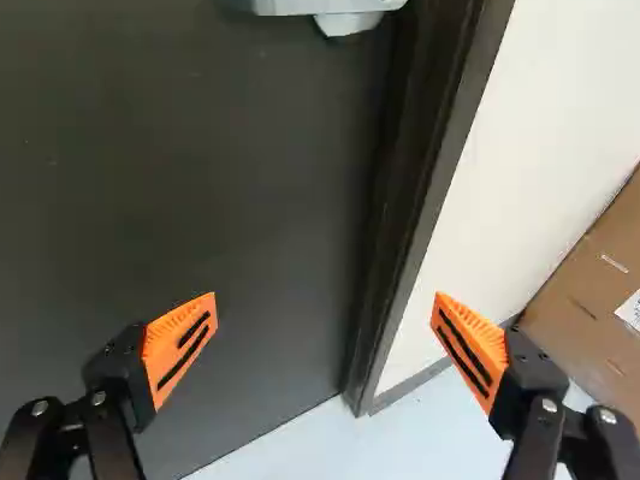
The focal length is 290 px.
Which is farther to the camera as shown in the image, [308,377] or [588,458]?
[308,377]

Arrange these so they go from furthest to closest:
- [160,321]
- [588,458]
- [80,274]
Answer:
[80,274]
[160,321]
[588,458]

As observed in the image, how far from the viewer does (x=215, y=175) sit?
0.320 m

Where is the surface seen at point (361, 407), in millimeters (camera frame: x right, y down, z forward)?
(118, 485, 837)

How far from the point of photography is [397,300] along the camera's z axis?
509 mm

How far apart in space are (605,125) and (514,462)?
66.0 centimetres

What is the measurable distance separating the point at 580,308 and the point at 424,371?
0.533 metres

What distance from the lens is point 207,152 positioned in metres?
0.301

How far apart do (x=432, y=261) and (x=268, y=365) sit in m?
0.396

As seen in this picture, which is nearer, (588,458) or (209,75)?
(588,458)

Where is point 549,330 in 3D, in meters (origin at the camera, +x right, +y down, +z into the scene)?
(0.812, 0.320, 1.019)

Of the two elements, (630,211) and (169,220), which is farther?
(630,211)

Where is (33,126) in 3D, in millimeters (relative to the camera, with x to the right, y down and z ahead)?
(-236, -93, 226)

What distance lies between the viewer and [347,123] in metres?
0.357

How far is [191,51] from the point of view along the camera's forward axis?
24.4 cm

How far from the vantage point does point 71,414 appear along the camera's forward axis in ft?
0.335

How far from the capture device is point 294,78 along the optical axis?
296 millimetres

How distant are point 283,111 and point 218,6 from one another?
0.105m

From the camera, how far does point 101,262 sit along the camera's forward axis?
1.047ft

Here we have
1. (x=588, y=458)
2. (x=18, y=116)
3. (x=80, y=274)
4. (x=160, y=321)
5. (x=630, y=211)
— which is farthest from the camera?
(x=630, y=211)

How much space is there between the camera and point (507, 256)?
0.657 m

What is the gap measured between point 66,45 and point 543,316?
4.443 feet

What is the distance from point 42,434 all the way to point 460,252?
56.1 centimetres
